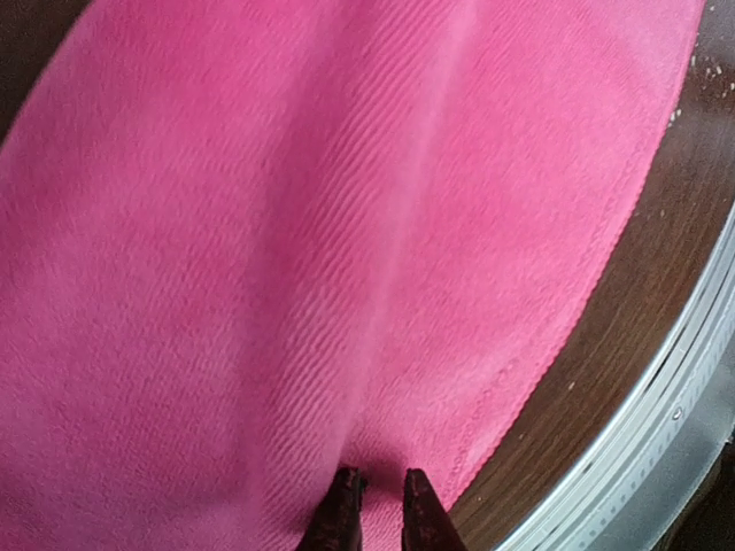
Range to the spot at <447, 185>?
1. 25.8 centimetres
2. 8.0 centimetres
3. 14.4 centimetres
4. 46.5 centimetres
2
how far is the spot at <401, 281> from the spot at <643, 478> in real life
1. 13.7 centimetres
2. 28.5 centimetres
3. 6.6 centimetres
4. 59.0 centimetres
2
The spot at <130, 488> is how far from the spot at <447, 185>?
1. 5.4 centimetres
2. 10.0 centimetres
3. 2.9 centimetres
2
Which is farther out, the spot at <186, 447> or the spot at <699, 141>?
1. the spot at <186, 447>
2. the spot at <699, 141>
2
